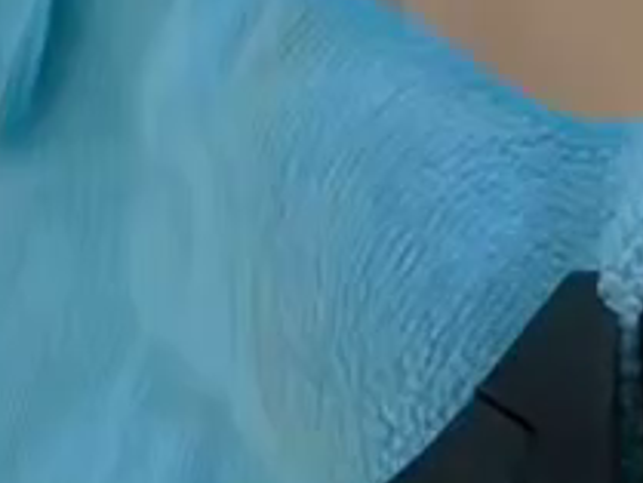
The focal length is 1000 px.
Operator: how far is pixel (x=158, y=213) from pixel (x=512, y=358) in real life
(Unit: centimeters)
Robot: 11.1 centimeters
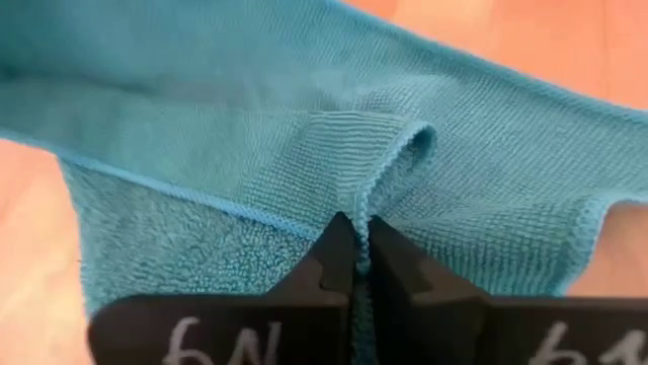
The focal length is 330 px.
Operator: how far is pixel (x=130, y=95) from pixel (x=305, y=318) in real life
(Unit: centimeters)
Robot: 16.0 centimeters
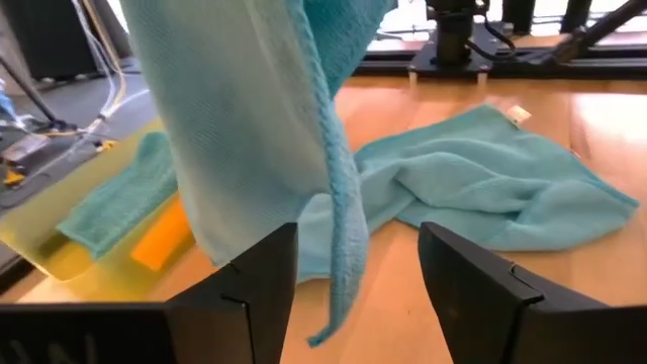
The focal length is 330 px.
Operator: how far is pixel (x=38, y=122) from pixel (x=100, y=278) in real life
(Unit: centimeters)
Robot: 389.5 centimeters
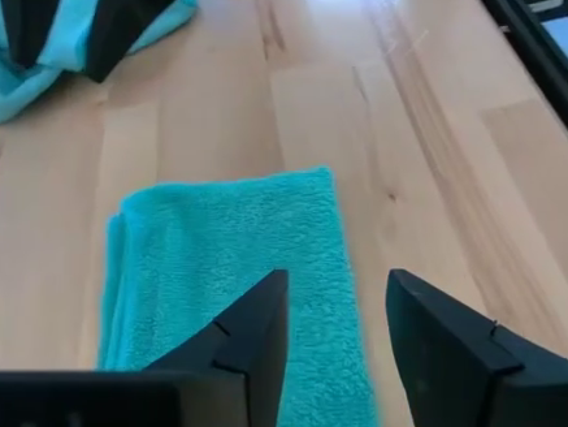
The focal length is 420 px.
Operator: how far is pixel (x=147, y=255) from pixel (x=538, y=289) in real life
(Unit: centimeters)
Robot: 22.7 centimeters
